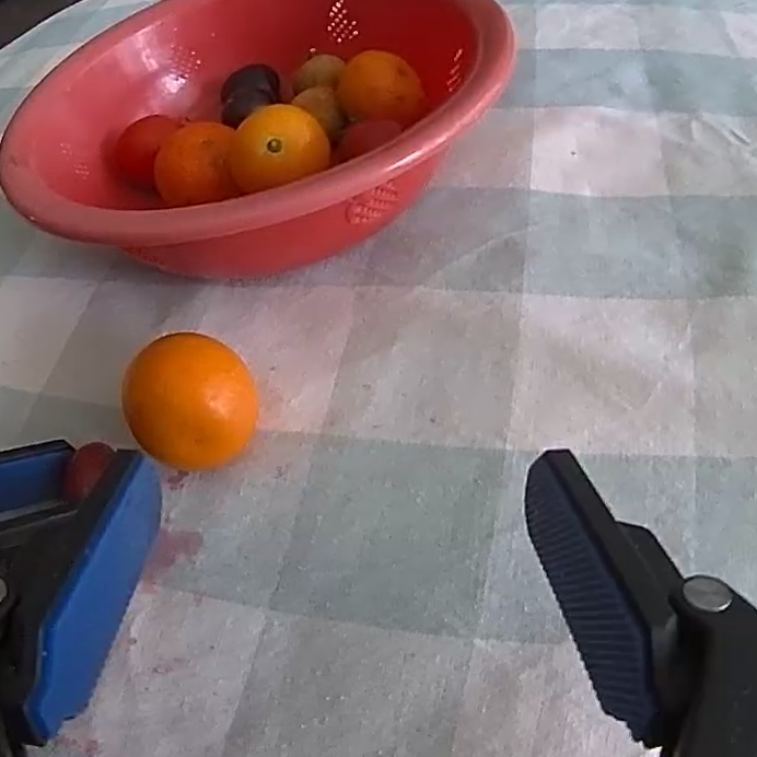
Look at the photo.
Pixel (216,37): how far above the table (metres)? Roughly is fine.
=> Approximately 0.03m
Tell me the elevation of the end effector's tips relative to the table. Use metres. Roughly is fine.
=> Approximately 0.05m
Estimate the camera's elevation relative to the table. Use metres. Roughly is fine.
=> Approximately 0.17m
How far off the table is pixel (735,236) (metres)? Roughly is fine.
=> Approximately 0.00m
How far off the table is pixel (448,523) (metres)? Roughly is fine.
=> Approximately 0.00m
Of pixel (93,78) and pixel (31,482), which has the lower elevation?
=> Pixel (31,482)
